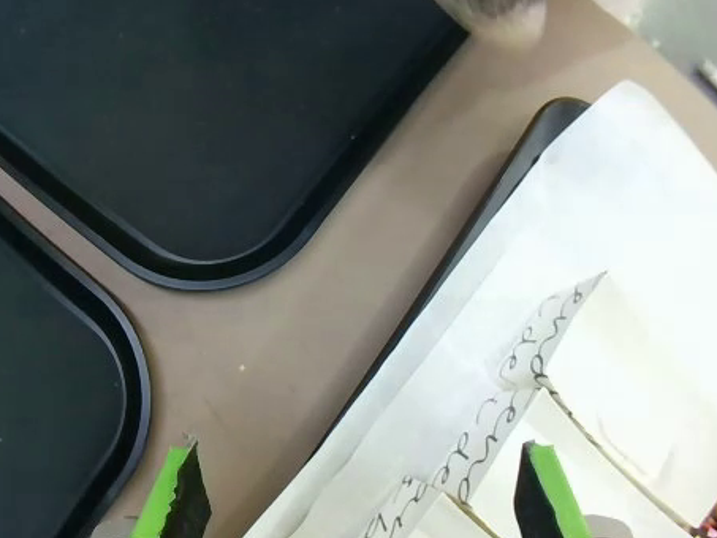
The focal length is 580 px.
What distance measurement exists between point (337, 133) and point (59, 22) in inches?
5.71

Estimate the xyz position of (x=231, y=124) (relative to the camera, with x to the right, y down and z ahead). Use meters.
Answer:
(-0.050, -0.059, 0.223)

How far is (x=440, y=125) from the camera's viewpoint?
246 mm

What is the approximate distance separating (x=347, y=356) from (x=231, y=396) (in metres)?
0.047

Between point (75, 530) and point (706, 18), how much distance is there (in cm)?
148.7

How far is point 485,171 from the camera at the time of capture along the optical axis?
9.47 inches

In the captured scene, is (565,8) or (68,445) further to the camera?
(565,8)

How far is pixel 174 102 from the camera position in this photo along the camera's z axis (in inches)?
8.72

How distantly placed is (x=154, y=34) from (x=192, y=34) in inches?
0.68

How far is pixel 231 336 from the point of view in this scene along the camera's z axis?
0.710ft

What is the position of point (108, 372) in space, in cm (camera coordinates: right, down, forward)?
(-9.3, 3.8, 19.8)

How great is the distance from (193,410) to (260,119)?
117 mm

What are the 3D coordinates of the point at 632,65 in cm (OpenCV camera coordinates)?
(14.0, -10.6, 26.2)

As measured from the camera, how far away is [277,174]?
22.0 centimetres

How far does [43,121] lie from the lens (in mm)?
217

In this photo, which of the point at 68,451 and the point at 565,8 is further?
the point at 565,8

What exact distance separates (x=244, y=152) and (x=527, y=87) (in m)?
0.135

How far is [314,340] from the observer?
8.59 inches

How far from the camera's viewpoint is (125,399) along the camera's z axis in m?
0.200

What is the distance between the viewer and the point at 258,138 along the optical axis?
223mm
